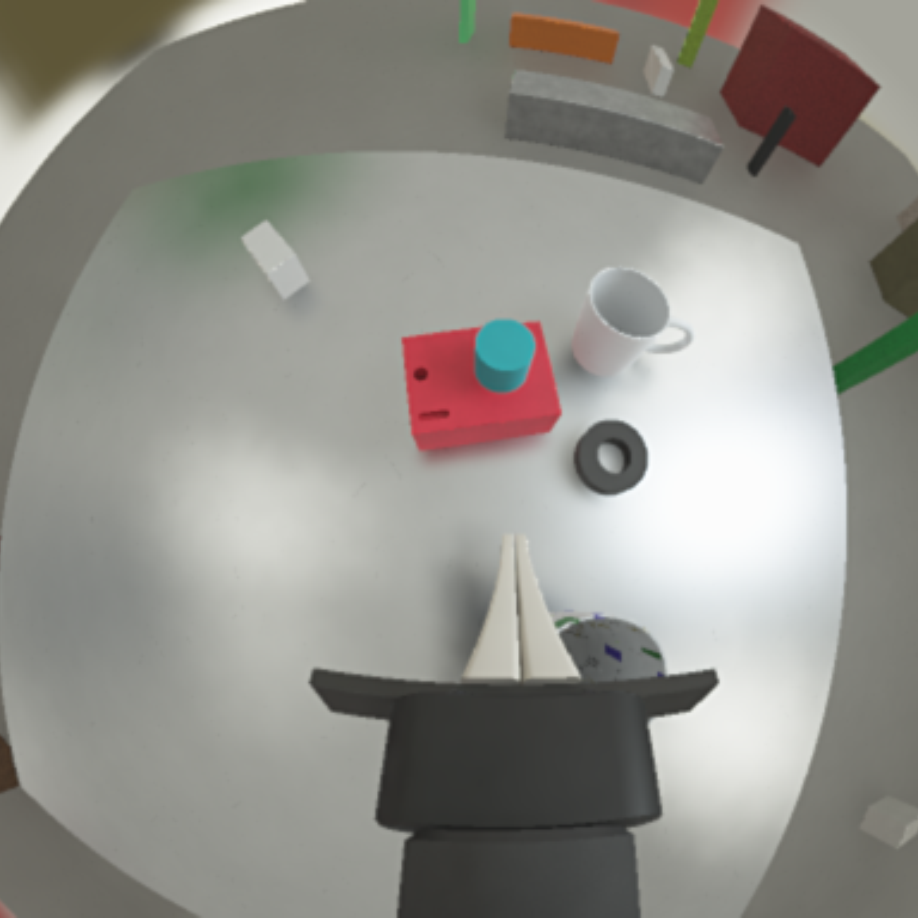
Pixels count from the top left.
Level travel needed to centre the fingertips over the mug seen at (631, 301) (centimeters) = 22
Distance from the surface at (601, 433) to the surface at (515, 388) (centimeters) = 9
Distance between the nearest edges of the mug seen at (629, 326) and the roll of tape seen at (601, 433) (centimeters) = 5
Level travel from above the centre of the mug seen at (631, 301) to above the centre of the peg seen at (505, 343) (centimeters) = 12
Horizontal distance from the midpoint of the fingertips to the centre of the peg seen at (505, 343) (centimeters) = 14
